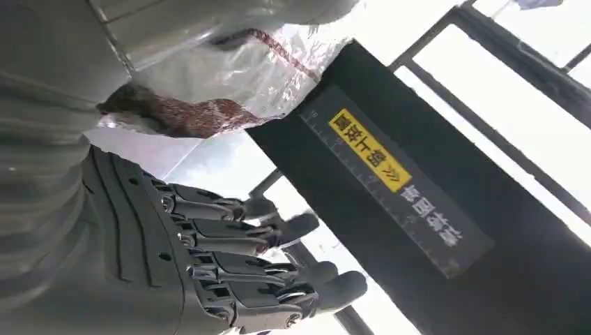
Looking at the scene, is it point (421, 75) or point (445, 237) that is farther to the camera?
point (421, 75)

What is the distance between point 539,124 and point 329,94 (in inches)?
117.48

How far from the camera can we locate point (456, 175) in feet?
0.872

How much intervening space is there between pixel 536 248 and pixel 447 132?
117mm

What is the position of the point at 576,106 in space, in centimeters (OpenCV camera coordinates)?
(226.9, -51.0, 242.4)

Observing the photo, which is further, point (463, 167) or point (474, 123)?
point (474, 123)

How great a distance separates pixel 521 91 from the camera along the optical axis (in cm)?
260.4

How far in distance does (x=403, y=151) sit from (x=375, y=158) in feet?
0.085

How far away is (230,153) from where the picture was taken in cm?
53.9

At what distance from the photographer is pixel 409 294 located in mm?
265

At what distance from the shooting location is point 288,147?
31.6cm

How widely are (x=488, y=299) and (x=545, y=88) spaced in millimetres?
3134

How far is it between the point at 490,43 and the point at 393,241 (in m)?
3.319

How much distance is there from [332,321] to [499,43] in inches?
116.47

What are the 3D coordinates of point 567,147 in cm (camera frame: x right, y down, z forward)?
(218.0, -17.5, 239.9)

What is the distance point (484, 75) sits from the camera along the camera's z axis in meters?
2.732

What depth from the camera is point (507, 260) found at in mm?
246

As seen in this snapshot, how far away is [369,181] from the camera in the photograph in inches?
11.31

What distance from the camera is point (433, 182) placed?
0.887 feet

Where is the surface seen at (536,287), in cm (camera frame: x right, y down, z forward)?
(19.1, 9.4, 23.8)
